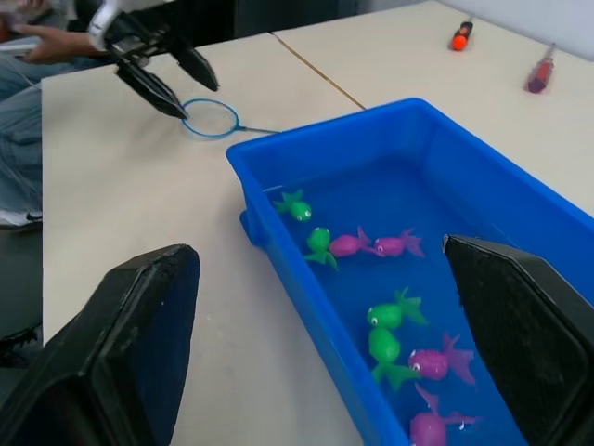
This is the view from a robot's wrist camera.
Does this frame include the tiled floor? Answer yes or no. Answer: no
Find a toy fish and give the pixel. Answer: [384, 314]
